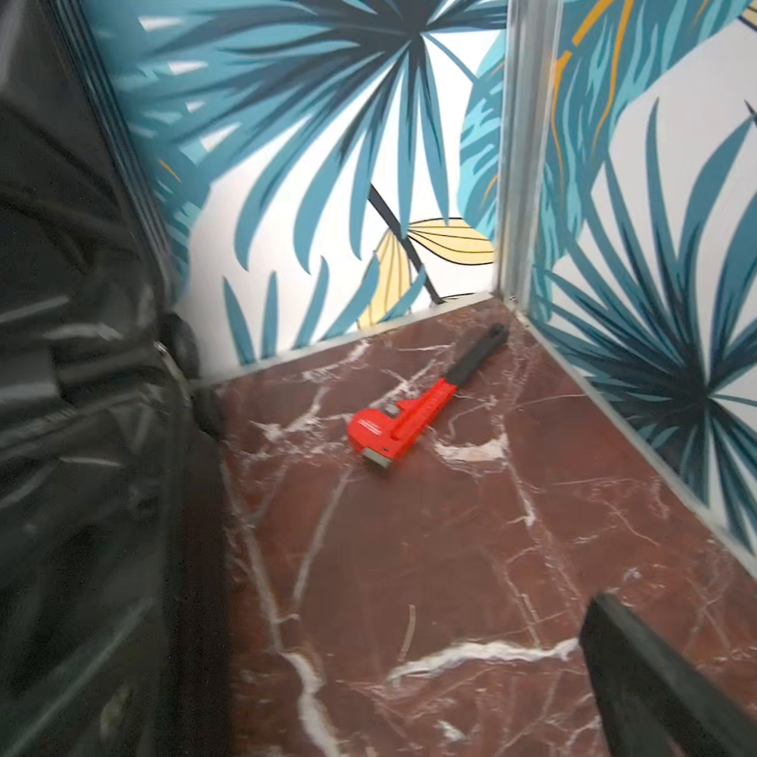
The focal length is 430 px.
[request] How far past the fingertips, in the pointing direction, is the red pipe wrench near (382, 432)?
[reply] 26.2 centimeters
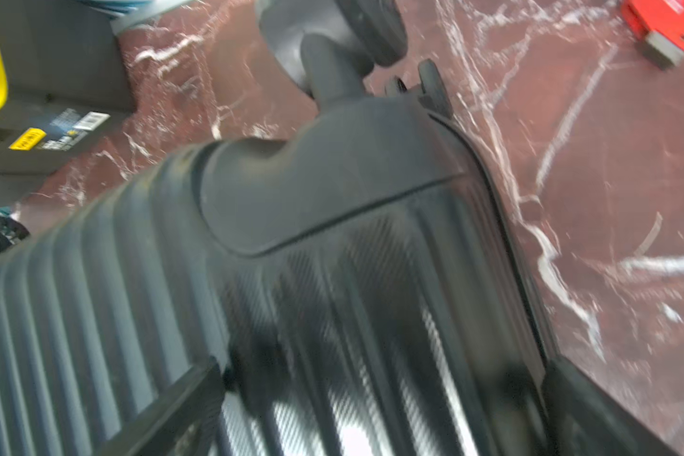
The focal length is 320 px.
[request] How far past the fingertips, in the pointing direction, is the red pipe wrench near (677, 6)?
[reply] 18.8 centimeters
